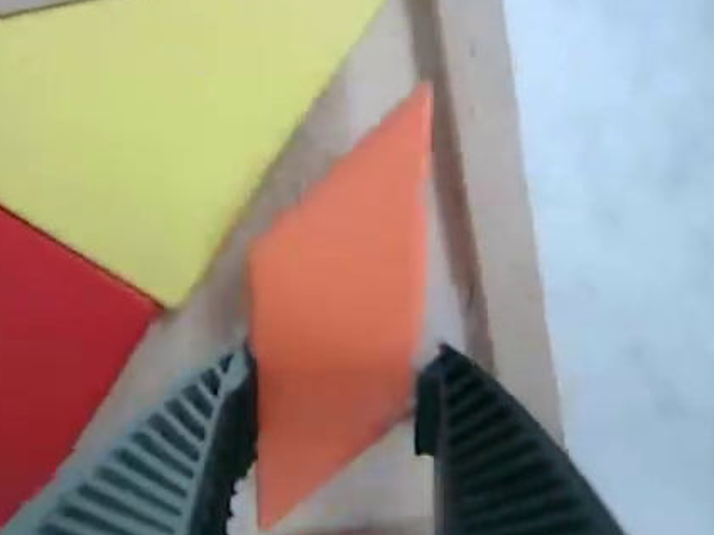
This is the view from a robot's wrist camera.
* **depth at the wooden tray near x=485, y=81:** 12 cm
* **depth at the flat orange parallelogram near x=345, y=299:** 11 cm
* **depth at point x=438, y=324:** 13 cm
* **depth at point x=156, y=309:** 13 cm
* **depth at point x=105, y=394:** 13 cm
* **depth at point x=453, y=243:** 13 cm
